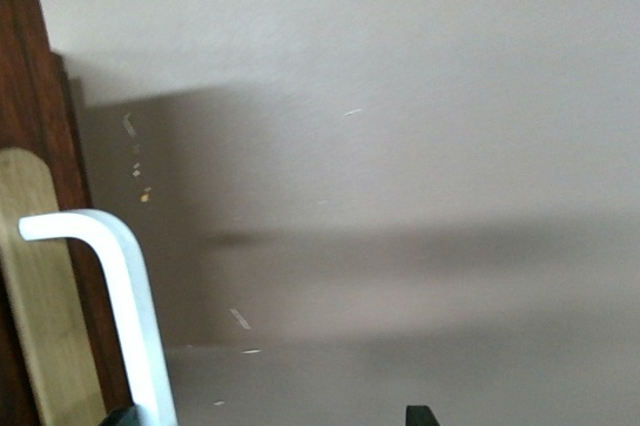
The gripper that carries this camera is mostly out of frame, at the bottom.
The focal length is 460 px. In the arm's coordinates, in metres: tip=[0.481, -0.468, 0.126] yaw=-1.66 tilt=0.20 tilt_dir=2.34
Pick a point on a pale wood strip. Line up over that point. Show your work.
Pale wood strip: pixel (34, 299)
Going straight down, the gripper lands at: (312, 291)
Error right in the image ≈ -0.079 m
Error up in the image ≈ 0.046 m
Image right, in the arm's axes = (cos(yaw), sin(yaw)) = (cos(-1.66), sin(-1.66)) = (-0.089, -0.996)
Image up, in the arm's axes = (-sin(yaw), cos(yaw)) = (0.996, -0.089)
Move = error right × image right + error up × image up = -0.079 × (-0.089, -0.996) + 0.046 × (0.996, -0.089) = (0.053, 0.075) m
Target = tip + move = (0.481, -0.468) + (0.053, 0.075) = (0.534, -0.393) m
Length of the move = √(0.053² + 0.075²) = 0.092 m
Lined up to begin with (within 0.02 m)? 0.092 ≥ 0.02, so no
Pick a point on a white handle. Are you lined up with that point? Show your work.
White handle: pixel (139, 333)
Going straight down, the gripper lands at: (312, 291)
Error right in the image ≈ -0.040 m
Error up in the image ≈ 0.039 m (measured parallel to the ground, though from here the point appears below the landing spot)
Image right, in the arm's axes = (cos(yaw), sin(yaw)) = (cos(-1.66), sin(-1.66)) = (-0.089, -0.996)
Image up, in the arm's axes = (-sin(yaw), cos(yaw)) = (0.996, -0.089)
Move = error right × image right + error up × image up = -0.040 × (-0.089, -0.996) + 0.039 × (0.996, -0.089) = (0.042, 0.036) m
Target = tip + move = (0.481, -0.468) + (0.042, 0.036) = (0.523, -0.432) m
Length of the move = √(0.042² + 0.036²) = 0.055 m
Lined up (within 0.02 m)? 0.055 ≥ 0.02, so no
